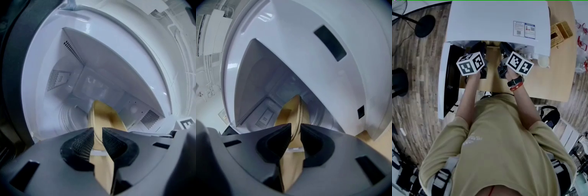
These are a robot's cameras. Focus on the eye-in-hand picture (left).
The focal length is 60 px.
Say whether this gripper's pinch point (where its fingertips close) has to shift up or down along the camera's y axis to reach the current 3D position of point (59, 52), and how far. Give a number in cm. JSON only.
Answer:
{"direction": "up", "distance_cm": 11.1}

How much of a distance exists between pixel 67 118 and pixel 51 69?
0.156 m

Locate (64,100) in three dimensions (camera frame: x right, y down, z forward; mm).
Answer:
(-145, 11, 234)

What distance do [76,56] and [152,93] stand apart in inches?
6.87

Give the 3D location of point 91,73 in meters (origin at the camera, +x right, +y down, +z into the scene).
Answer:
(-0.037, -0.136, 0.304)

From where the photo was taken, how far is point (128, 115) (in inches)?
10.24

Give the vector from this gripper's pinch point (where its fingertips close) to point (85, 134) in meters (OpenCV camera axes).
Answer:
(-0.027, -0.002, -0.037)

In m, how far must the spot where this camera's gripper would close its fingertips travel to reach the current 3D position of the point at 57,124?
0.124

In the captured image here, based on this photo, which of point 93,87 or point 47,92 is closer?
point 47,92

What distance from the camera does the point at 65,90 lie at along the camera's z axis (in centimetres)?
25.4

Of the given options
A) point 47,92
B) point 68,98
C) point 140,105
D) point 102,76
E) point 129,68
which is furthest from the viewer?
point 102,76

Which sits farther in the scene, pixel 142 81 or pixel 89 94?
pixel 89 94

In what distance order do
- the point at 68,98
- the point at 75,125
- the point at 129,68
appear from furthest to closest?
the point at 68,98 → the point at 75,125 → the point at 129,68

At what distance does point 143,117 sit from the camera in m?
0.194

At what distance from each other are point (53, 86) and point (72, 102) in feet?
0.416

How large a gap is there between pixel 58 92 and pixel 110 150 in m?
0.237

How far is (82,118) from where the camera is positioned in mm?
211

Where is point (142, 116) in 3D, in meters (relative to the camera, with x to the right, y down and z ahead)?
(0.182, 0.078, 0.197)

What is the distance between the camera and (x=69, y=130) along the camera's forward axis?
14.3 centimetres

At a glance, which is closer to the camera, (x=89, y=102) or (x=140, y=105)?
(x=140, y=105)

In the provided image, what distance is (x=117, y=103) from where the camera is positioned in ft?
1.215

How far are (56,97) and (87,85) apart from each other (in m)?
0.187

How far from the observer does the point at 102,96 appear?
1.184ft

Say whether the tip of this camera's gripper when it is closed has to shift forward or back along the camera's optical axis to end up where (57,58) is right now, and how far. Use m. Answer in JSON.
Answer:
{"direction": "back", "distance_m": 0.050}

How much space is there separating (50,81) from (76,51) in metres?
0.091

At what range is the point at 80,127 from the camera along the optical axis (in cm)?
17.0

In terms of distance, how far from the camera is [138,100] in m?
0.243
